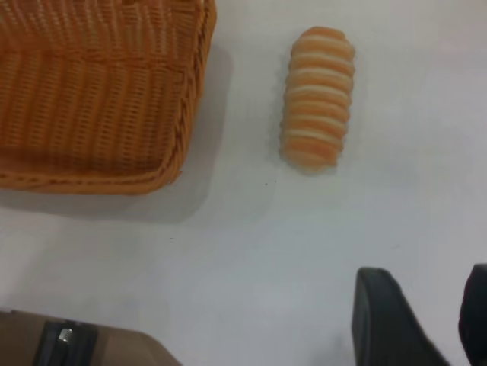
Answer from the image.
the bread at (317, 97) physical width ... 6 cm
the bread at (317, 97) max extent ... 14 cm
